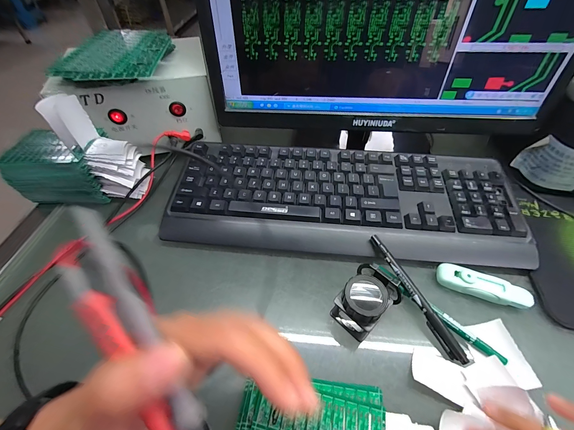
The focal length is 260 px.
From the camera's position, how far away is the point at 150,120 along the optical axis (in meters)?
0.394

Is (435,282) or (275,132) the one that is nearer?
(435,282)

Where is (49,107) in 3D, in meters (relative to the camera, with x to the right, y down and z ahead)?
(-0.255, -0.116, 0.285)

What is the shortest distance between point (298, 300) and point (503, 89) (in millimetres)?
360

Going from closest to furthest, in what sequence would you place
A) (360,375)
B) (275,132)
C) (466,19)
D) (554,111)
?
1. (360,375)
2. (466,19)
3. (554,111)
4. (275,132)

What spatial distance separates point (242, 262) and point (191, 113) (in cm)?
24.4

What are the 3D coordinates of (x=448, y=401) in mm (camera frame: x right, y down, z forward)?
(137, 158, 224)

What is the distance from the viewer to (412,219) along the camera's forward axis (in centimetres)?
31.5

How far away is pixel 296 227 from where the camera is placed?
0.319m

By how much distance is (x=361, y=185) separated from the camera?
0.342 m

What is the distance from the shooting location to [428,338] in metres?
0.261

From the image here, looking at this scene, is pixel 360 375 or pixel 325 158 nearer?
pixel 360 375

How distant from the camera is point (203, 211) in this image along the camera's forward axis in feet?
1.082

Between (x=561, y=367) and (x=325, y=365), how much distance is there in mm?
218

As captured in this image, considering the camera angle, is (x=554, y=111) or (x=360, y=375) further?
(x=554, y=111)

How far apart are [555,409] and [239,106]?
1.420 ft

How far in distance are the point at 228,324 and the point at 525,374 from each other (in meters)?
0.269

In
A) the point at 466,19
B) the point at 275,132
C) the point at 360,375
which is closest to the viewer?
the point at 360,375

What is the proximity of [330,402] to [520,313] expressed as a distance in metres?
0.222

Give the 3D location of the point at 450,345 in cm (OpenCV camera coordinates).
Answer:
(15.3, 12.3, 24.8)

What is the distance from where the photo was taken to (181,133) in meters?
0.405

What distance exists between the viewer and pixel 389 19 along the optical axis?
0.961 ft

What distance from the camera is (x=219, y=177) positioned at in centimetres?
35.9
